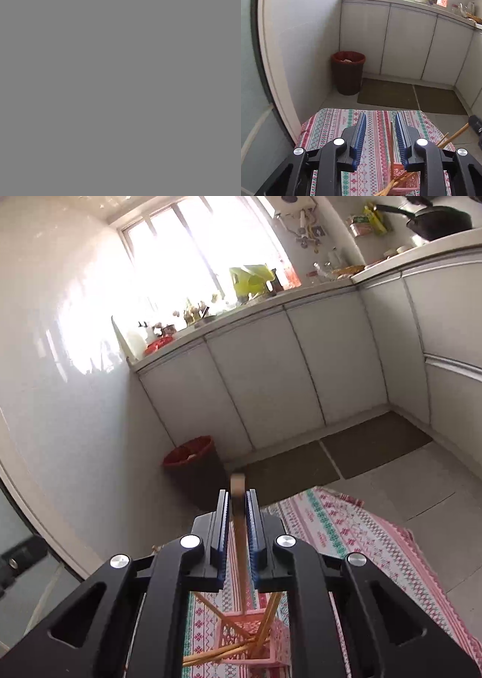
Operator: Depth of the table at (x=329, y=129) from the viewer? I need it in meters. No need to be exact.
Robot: 0.50
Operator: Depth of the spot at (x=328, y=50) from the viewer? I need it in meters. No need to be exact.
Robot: 0.91
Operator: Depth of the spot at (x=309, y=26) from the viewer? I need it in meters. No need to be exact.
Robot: 0.59
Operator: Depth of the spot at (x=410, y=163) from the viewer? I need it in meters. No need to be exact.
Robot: 0.07
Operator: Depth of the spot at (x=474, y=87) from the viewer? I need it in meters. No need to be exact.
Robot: 0.81
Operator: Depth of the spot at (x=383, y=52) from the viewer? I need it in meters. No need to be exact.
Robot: 1.10
